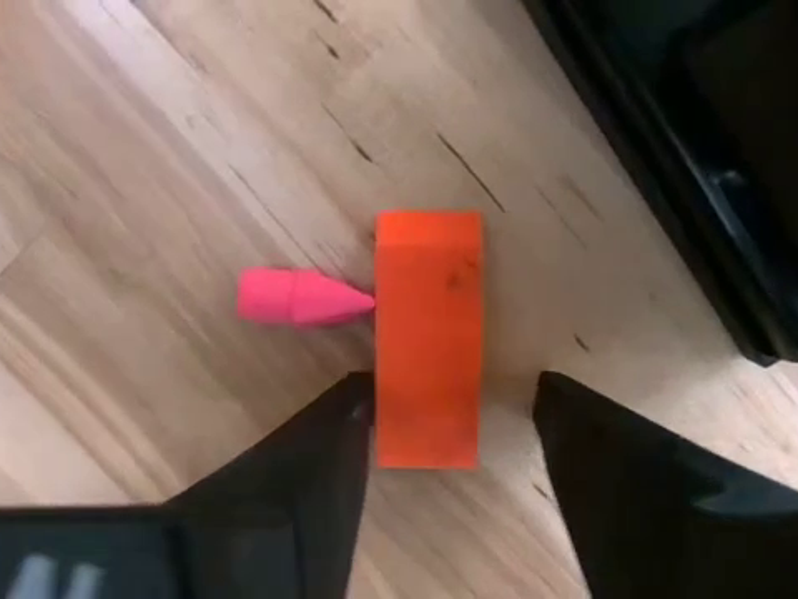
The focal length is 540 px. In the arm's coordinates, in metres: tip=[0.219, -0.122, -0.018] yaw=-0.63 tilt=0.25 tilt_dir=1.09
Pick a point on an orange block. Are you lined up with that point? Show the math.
Orange block: at (428, 338)
Spot straight below the gripper: (463, 390)
Gap right in the image: about -0.006 m
Gap up in the image: about 0.012 m
Image right, in the arm's axes = (cos(yaw), sin(yaw)) = (cos(-0.63), sin(-0.63)) = (0.808, -0.589)
Image up, in the arm's axes = (-sin(yaw), cos(yaw)) = (0.589, 0.808)
Move = gap right * image right + gap up * image up = -0.006 * (0.808, -0.589) + 0.012 * (0.589, 0.808) = (0.002, 0.013) m
New position = tip + move = (0.219, -0.122) + (0.002, 0.013) = (0.221, -0.109) m
Length of the move = sqrt(0.002^2 + 0.013^2) = 0.013 m
Lined up (within 0.02 m)? 0.013 < 0.02, so yes
